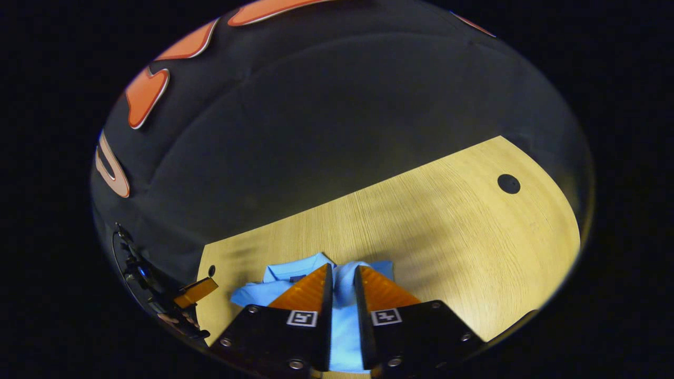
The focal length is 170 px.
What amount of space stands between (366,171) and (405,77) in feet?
0.61

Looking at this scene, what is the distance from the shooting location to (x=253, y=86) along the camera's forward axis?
12.7cm

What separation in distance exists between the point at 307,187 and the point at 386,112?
19.0 cm

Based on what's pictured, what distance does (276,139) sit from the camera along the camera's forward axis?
19.6 centimetres

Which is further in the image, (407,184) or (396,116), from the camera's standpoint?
(407,184)

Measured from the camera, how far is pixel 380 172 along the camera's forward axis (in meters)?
0.30

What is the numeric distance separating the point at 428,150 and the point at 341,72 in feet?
0.69

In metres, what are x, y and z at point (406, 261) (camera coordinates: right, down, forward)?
(0.099, 0.111, 0.209)

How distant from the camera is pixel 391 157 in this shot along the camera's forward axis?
0.27 m

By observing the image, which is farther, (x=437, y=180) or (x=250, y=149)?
(x=437, y=180)

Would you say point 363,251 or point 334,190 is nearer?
point 363,251

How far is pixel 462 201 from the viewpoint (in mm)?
226

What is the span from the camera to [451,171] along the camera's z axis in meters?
0.27

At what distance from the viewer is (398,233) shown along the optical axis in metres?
0.25

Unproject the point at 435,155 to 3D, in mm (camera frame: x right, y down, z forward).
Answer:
(185, -84, 274)

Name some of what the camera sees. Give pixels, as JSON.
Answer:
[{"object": "shirt", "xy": [345, 316]}]

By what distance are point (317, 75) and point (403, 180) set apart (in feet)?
0.84

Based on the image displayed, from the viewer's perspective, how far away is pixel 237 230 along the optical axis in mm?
390
